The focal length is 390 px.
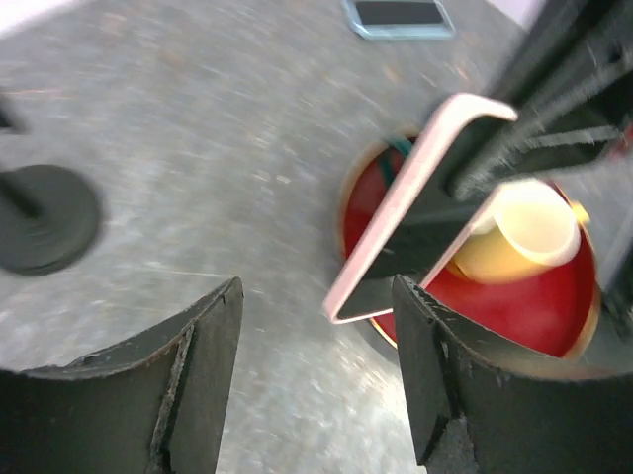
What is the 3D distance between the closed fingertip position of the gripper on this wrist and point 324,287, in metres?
0.249

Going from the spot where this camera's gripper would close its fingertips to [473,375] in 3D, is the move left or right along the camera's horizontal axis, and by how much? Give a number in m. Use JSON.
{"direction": "right", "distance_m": 0.029}

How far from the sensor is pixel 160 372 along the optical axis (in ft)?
0.242

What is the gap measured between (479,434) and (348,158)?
415mm

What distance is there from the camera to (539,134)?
17.8cm

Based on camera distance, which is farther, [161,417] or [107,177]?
[107,177]

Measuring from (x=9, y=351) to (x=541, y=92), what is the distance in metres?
0.423

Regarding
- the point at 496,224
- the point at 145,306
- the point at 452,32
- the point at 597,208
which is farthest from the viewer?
the point at 452,32

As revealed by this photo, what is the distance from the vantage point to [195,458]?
9.3cm

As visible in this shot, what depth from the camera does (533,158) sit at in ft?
0.629

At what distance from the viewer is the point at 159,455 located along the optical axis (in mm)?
74

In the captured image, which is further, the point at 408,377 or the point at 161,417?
the point at 408,377

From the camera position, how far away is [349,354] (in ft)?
1.231

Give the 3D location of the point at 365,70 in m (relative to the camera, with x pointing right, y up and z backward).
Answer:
(0.059, 0.228, -0.523)

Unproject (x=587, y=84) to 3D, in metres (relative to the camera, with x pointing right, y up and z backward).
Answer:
(0.109, 0.063, -0.157)

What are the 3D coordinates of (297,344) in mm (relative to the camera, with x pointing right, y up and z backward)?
(-24, -101, -369)

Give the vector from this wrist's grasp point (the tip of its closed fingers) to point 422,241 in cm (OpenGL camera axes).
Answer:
(5.7, 1.7, -6.6)

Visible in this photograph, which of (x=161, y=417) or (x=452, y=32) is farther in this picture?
(x=452, y=32)

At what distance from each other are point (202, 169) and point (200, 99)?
0.317 feet

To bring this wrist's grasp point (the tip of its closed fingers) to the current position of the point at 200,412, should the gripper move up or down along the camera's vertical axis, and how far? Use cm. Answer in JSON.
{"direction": "down", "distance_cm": 2.5}

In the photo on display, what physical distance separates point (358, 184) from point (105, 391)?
1.321 feet

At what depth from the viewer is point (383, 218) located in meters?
0.192

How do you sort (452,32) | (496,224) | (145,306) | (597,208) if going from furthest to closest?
(452,32) > (597,208) > (145,306) > (496,224)

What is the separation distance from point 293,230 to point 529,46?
0.281m

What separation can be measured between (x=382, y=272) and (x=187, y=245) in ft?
0.777

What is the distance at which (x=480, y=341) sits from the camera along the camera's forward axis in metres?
0.086

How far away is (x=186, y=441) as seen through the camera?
0.087 metres
